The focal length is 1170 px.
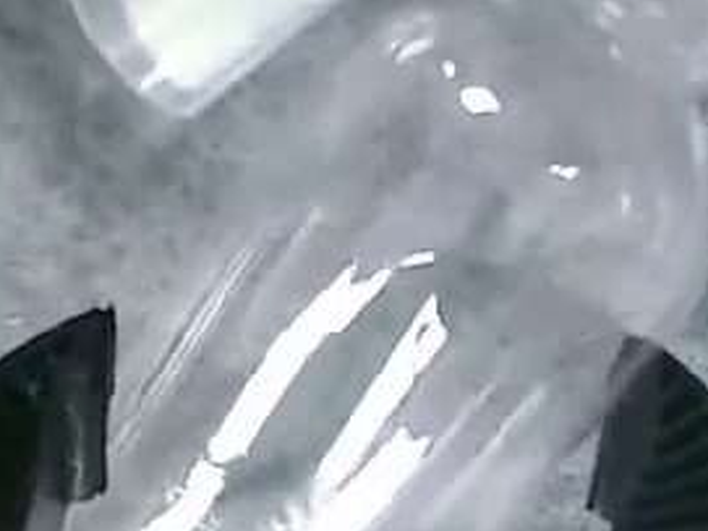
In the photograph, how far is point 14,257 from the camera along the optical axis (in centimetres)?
14.0

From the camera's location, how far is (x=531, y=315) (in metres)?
0.156

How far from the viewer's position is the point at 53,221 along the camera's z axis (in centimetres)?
13.8

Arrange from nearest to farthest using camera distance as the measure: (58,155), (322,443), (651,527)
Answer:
(651,527) → (58,155) → (322,443)

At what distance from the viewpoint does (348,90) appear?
13.6cm

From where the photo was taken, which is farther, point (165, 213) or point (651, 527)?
point (165, 213)

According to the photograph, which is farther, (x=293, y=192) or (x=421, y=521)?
(x=421, y=521)

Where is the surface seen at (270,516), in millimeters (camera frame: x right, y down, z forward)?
(-12, 35, 167)

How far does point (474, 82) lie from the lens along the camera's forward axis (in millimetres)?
138

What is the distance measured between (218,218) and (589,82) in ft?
0.154

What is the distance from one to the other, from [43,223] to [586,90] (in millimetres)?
67

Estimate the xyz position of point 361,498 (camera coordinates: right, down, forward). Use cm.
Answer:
(0.1, 3.2, 16.8)

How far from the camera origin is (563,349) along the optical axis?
160 mm

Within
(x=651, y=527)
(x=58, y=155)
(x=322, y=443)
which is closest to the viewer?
(x=651, y=527)

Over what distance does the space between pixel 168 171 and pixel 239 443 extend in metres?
0.043

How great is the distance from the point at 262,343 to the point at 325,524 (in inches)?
1.25

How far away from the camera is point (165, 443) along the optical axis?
0.159 meters

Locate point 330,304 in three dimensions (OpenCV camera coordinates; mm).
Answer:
(-3, 5, 151)

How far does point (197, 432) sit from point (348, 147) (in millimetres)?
46

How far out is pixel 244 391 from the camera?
157mm

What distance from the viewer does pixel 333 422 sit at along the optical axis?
16.1 cm

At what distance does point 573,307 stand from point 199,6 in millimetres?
69

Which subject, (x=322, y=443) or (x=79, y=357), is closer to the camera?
(x=79, y=357)
